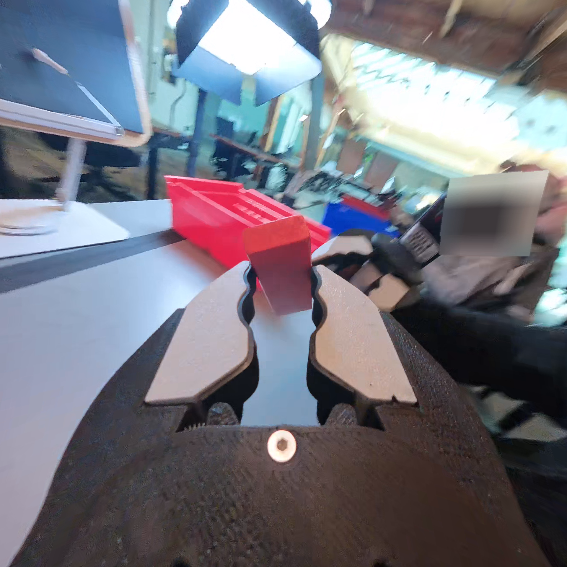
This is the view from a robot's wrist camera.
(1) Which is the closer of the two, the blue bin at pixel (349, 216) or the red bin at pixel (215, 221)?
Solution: the red bin
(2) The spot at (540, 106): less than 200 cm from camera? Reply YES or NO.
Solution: NO
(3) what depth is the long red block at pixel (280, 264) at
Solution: 11.6 cm
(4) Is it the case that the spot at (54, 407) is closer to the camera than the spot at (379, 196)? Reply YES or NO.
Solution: YES
